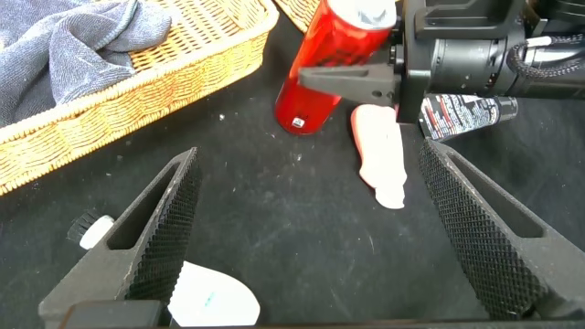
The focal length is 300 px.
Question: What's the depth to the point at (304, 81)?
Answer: 8.9 inches.

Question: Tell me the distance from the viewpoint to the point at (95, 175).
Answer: 9.8 inches.

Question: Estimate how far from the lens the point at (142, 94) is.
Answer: 9.4 inches.

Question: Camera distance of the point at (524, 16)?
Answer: 8.1 inches.

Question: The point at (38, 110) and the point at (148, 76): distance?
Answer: 3.5 inches.

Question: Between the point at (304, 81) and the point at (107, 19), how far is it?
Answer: 6.8 inches.

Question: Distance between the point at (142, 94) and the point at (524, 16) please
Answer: 11.4 inches.

